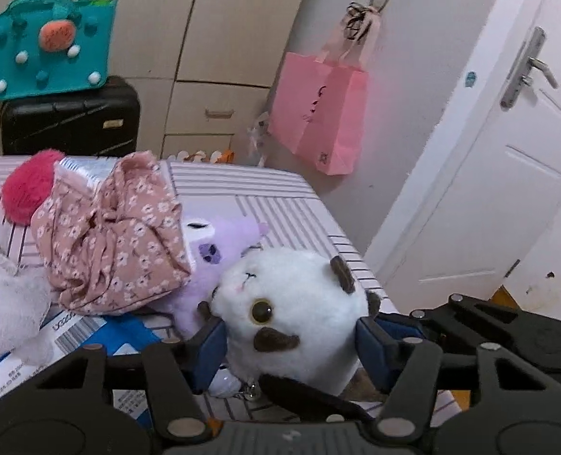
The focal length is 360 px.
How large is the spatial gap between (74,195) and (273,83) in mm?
1105

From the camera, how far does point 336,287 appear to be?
0.15m

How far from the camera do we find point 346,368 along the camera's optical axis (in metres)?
0.15

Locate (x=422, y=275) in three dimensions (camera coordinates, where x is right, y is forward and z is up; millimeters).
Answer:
(436, 1035, -145)

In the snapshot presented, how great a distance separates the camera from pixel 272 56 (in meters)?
1.09

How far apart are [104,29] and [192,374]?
0.79 meters

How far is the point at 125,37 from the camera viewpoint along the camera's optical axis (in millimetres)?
806

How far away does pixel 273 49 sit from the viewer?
1069 mm

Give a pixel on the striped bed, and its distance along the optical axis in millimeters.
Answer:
[284, 204], 343 millimeters

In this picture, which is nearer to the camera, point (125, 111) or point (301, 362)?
point (301, 362)

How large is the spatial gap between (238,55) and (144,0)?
353mm

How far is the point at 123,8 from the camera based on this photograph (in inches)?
29.33

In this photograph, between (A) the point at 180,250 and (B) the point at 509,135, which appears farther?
(B) the point at 509,135

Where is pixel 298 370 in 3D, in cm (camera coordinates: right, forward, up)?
(0.7, 14.1, -5.9)

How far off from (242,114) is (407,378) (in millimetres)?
1202

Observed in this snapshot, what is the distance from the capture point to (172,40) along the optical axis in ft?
2.90

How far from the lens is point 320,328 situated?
14.0 centimetres

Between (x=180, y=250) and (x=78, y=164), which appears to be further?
(x=78, y=164)
